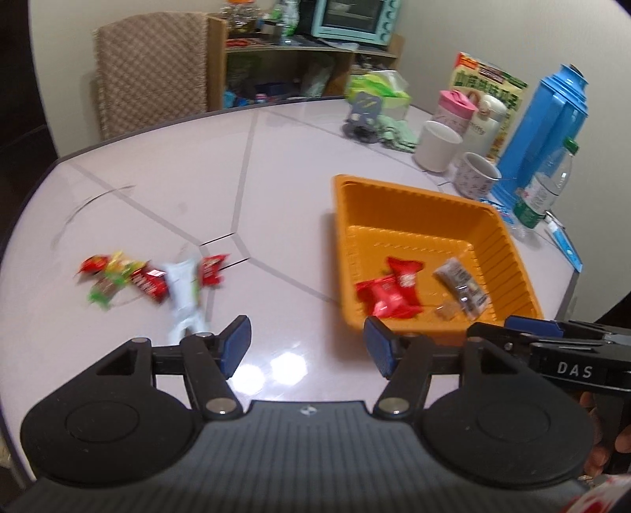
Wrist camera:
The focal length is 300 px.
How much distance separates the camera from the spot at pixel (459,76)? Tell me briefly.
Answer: About 57 centimetres from the camera.
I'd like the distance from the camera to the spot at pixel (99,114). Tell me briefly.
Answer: The spot at pixel (99,114) sits about 101 centimetres away.
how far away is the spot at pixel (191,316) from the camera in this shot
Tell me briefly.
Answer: Roughly 27 centimetres from the viewpoint.
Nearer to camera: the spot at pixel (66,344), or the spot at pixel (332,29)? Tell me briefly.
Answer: That's the spot at pixel (66,344).
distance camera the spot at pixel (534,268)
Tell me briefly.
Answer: I'd say 44 centimetres.
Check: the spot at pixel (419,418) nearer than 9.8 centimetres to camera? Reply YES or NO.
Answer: YES
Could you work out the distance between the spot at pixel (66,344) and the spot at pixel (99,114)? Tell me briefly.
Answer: Close to 127 centimetres.
